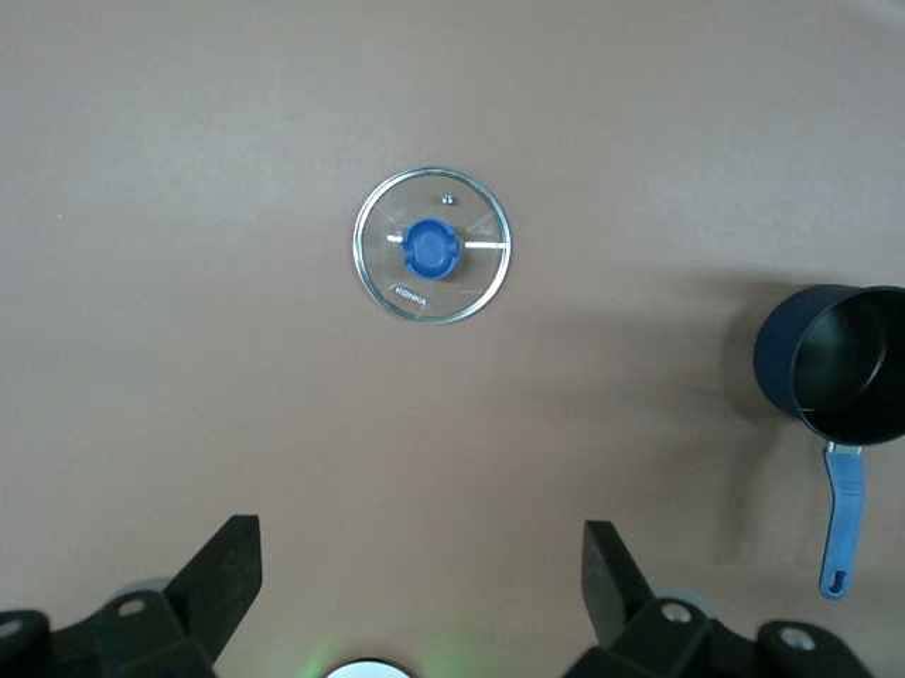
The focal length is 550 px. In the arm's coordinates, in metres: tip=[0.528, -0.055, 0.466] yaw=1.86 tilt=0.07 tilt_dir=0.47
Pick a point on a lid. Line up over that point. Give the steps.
Lid: at (431, 263)
Going straight down, the gripper lands at: (443, 335)
Gap right in the picture ≈ -0.009 m
Gap up in the picture ≈ 0.082 m
Picture right, in the arm's axes = (cos(yaw), sin(yaw)) = (cos(1.86), sin(1.86)) = (-0.285, 0.958)
Picture up, in the arm's axes = (-sin(yaw), cos(yaw)) = (-0.958, -0.285)
Move = gap right * picture right + gap up * picture up = -0.009 * (-0.285, 0.958) + 0.082 * (-0.958, -0.285) = (-0.076, -0.032) m
Goal = tip + move = (0.528, -0.055) + (-0.076, -0.032) = (0.452, -0.087) m
Length of the move = sqrt((-0.076)^2 + (-0.032)^2) = 0.082 m
Lined up to begin with (within 0.02 m)? 0.082 >= 0.02, so no
